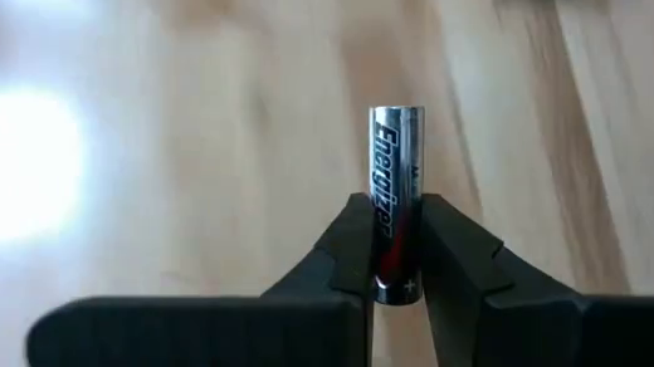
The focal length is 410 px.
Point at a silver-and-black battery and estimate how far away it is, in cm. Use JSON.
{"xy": [396, 202], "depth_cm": 9.0}
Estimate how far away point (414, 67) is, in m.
0.171
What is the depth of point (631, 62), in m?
0.155
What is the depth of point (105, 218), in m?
0.187
